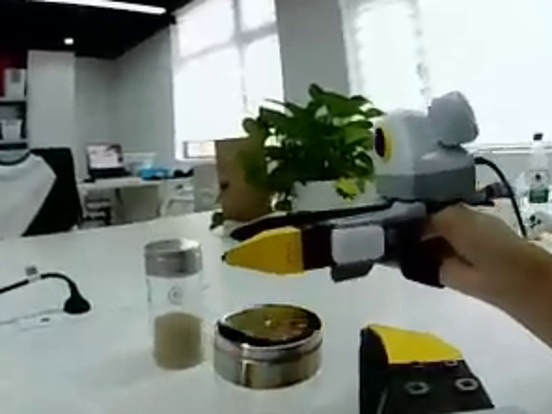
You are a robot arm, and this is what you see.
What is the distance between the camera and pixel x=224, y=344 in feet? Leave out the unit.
0.6
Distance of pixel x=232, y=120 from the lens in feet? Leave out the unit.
12.0
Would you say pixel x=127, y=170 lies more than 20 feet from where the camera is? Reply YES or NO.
NO
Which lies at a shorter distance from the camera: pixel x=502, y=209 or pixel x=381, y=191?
pixel x=381, y=191
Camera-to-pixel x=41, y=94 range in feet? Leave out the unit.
14.0
